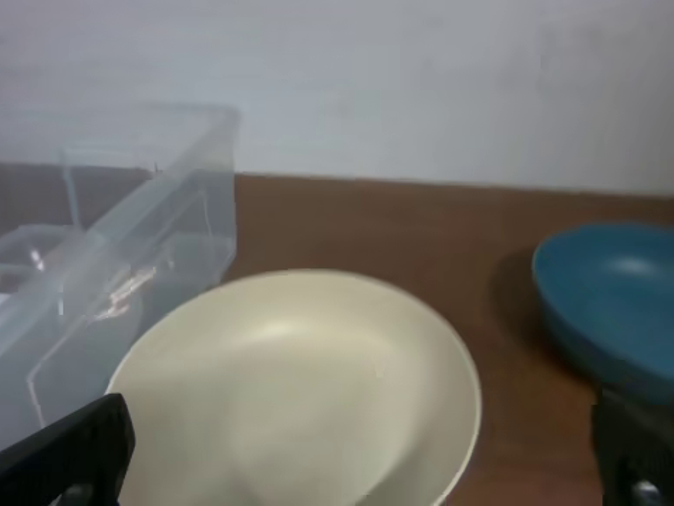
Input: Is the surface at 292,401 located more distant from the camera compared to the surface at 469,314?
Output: No
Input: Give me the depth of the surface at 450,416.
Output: 25.3 cm
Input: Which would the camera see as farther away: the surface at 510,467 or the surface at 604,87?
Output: The surface at 604,87
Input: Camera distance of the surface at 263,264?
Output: 43.8 cm
